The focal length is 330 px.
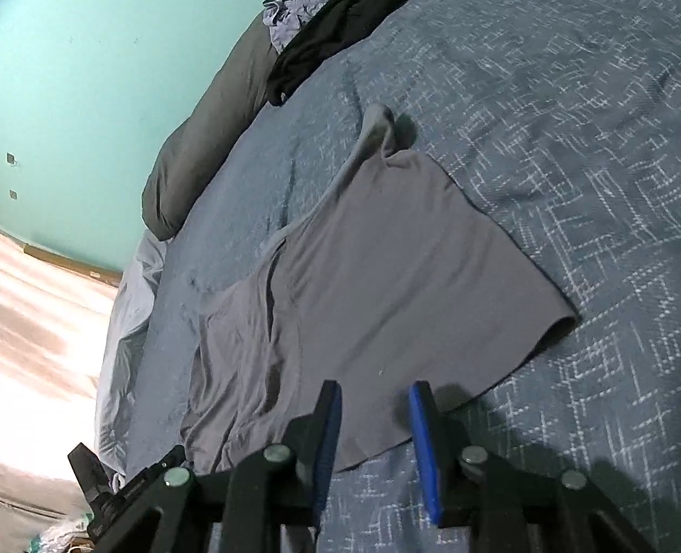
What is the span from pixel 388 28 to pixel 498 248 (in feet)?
1.38

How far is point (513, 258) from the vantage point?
0.12 m

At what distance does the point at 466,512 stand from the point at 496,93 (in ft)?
0.68

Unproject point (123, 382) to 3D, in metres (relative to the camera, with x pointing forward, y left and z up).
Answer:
(0.940, 0.760, -0.338)

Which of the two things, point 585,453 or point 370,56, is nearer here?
point 585,453

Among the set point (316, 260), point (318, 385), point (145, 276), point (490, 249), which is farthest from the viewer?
point (145, 276)

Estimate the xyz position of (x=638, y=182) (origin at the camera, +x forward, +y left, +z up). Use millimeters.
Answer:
(87, -112, 41)

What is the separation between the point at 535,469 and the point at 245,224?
43.7cm

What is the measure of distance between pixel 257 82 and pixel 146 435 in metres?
0.88

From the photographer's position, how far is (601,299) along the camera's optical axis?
0.09m

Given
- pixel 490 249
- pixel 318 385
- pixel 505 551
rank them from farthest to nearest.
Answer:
pixel 318 385, pixel 490 249, pixel 505 551

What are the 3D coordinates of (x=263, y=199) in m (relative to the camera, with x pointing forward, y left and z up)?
(0.430, 0.103, 0.103)

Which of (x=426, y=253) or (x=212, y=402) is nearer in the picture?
(x=426, y=253)

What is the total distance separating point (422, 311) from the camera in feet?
0.49

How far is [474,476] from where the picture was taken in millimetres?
66

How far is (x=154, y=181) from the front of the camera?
106.8 centimetres

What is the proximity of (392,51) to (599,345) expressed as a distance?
14.40 inches

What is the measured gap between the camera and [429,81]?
0.23 m

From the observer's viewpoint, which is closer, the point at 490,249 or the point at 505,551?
the point at 505,551

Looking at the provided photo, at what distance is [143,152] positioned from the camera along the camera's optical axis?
1.22 meters

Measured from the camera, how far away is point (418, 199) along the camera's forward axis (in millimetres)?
182

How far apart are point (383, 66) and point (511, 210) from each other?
0.27 m

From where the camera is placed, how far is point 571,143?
11.9 centimetres
